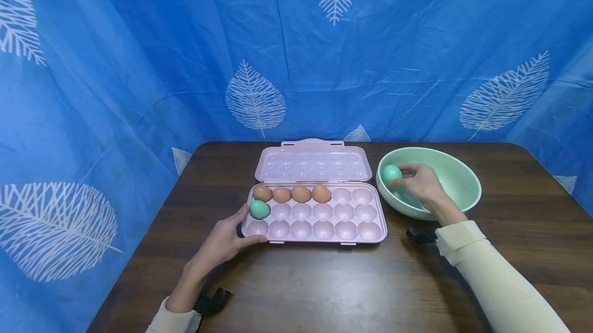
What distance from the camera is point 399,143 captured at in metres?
0.69

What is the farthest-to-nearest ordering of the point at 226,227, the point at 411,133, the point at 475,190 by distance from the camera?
the point at 411,133, the point at 475,190, the point at 226,227

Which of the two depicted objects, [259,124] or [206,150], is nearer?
[259,124]

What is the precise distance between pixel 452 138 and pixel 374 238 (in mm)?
449

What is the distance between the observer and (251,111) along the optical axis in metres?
0.61

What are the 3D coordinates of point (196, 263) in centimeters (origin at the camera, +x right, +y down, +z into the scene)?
(-16.8, 18.5, 37.2)

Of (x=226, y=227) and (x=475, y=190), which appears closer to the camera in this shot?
(x=226, y=227)

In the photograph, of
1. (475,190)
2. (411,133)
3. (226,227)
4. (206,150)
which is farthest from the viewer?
(206,150)

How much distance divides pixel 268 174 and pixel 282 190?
3.55 inches

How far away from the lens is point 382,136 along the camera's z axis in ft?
2.18

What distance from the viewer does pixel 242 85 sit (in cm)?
54.3

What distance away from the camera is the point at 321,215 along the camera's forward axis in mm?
493

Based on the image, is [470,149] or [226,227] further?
[470,149]

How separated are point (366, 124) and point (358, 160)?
126 mm

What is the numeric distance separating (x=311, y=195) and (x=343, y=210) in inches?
3.29

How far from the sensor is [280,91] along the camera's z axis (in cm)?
55.9

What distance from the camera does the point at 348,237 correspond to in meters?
0.46

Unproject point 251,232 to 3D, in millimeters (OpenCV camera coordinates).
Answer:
(-93, 161, 476)

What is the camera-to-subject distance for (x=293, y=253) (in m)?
0.46

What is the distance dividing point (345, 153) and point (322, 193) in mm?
192

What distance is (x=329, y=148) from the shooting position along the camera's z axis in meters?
0.66

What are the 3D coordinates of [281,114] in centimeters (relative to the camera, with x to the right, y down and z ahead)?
(-3.7, -16.8, 62.1)

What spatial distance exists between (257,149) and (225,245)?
0.39m
